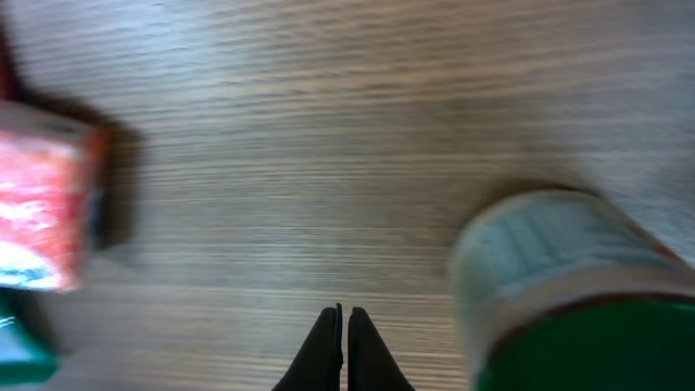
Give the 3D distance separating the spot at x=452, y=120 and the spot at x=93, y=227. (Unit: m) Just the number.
0.166
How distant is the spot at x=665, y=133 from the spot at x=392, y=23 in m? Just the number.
0.095
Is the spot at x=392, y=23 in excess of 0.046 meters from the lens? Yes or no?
yes
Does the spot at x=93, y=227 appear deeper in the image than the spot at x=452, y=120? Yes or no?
yes
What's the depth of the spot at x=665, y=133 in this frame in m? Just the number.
0.113
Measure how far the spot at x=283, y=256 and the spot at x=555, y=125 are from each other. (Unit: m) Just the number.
0.118
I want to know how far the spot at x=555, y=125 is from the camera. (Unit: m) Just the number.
0.118
